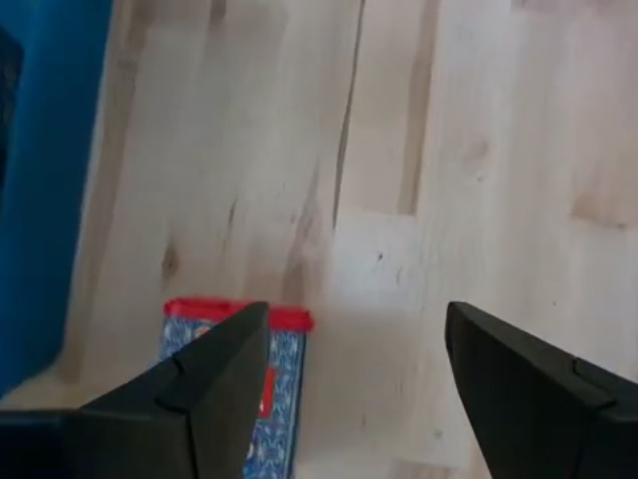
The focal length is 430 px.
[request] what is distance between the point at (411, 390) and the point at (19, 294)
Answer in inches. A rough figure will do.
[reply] Estimated: 7 in.
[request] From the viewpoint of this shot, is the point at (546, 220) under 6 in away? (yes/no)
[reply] no
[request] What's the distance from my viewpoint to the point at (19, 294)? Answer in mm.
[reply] I'd say 176 mm.
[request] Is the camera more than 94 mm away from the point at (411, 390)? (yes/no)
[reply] yes
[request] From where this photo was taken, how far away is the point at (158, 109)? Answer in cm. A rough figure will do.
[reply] Approximately 24 cm.
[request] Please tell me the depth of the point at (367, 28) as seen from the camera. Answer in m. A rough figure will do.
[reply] That's 0.25 m.
